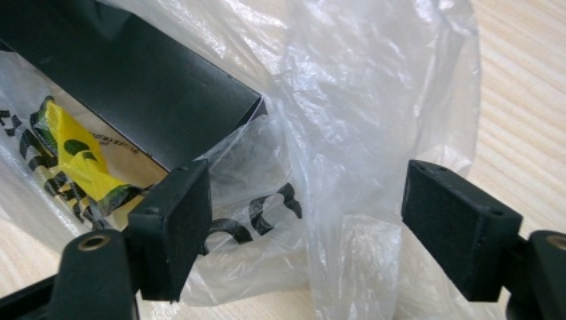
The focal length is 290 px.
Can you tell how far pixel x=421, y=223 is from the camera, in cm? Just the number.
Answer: 9.0
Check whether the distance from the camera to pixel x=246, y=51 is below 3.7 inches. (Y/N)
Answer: N.
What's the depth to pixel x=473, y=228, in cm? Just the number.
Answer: 6.9
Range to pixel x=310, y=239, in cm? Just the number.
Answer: 14.8
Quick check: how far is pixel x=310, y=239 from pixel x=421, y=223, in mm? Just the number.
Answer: 68
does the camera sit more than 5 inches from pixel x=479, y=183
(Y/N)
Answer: Y.
